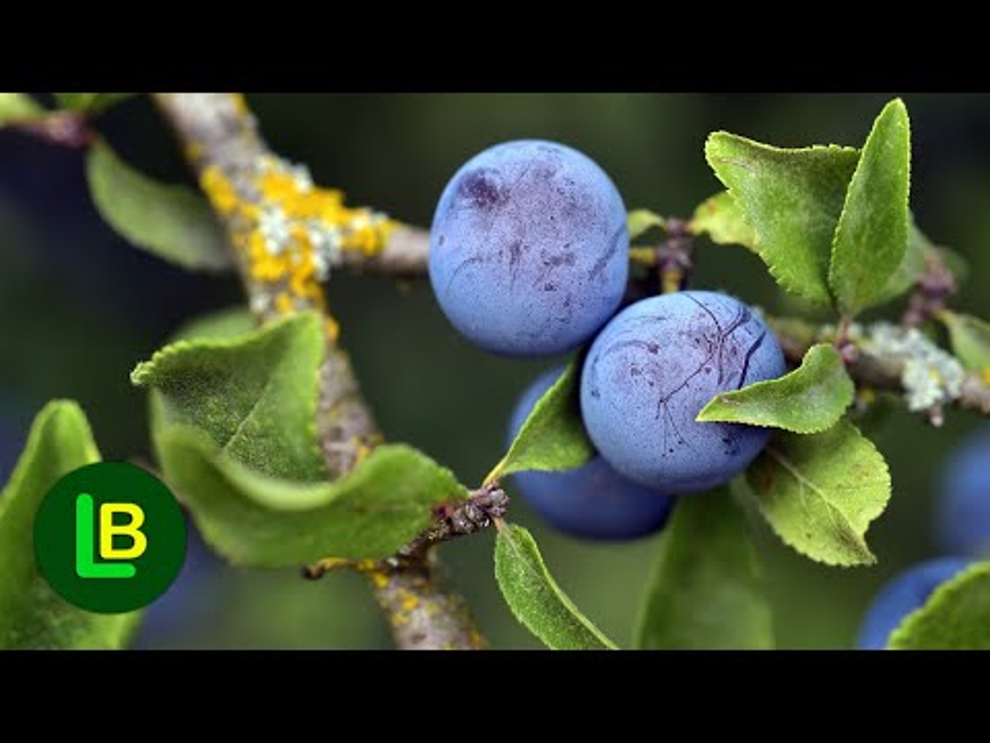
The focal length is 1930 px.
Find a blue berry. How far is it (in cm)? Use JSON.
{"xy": [529, 248], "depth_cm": 13.4}
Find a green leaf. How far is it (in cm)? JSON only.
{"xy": [304, 506], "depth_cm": 10.8}
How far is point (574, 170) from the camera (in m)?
0.136
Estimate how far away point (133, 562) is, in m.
0.124
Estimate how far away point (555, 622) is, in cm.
12.3
